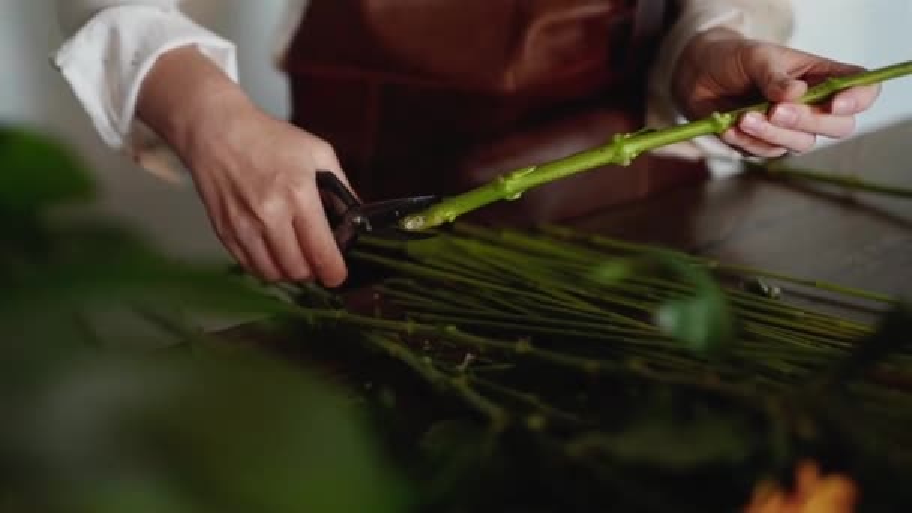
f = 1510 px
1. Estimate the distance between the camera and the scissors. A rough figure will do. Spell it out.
Forty-six inches
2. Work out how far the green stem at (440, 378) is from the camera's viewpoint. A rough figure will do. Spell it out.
Thirty-nine inches
